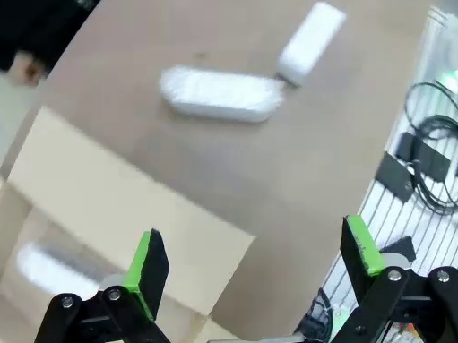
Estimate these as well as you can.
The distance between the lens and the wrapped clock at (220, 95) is 0.450 m.
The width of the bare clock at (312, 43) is 0.051 m.
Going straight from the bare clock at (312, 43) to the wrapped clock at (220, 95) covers 0.164 m.
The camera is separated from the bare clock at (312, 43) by 0.472 m.
